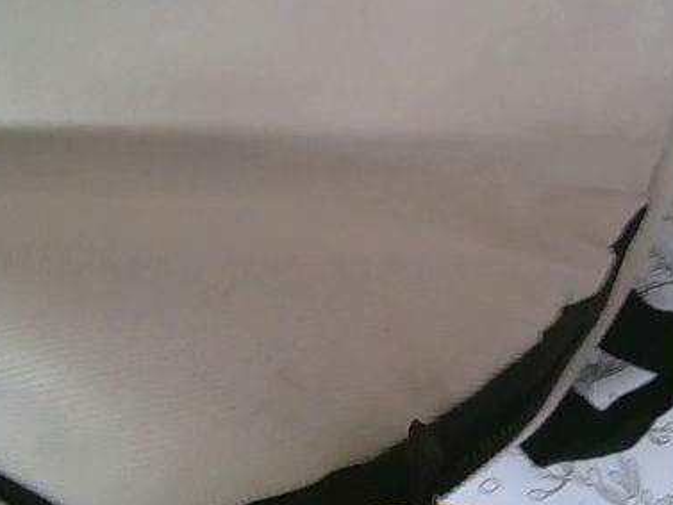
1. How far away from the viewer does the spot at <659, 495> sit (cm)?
21.5
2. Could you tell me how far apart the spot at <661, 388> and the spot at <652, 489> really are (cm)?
3.5
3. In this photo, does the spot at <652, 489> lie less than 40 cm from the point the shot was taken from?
yes
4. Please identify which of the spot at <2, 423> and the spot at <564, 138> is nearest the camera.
spot at <2, 423>
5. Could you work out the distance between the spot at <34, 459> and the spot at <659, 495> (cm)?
18.4
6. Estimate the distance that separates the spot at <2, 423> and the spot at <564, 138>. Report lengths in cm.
16.1
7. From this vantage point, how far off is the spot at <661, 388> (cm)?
21.1
